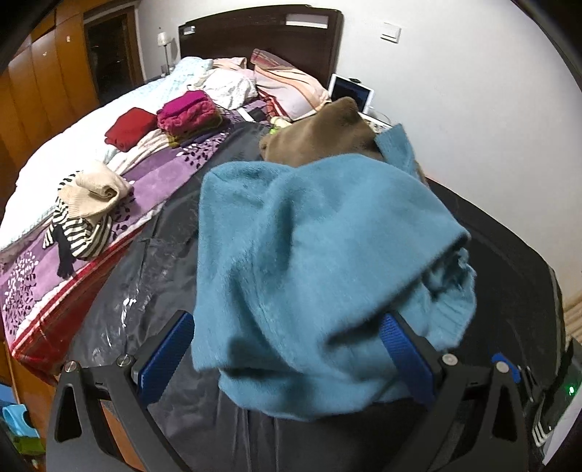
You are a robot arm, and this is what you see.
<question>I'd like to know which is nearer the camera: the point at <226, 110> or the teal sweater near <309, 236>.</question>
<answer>teal sweater near <309, 236></answer>
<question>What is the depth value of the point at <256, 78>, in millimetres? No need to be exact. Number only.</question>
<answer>1069</answer>
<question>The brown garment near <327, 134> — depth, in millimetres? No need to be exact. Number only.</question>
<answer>257</answer>
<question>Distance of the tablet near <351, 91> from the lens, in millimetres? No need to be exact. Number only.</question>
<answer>777</answer>
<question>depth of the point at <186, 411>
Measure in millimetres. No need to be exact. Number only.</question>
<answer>193</answer>
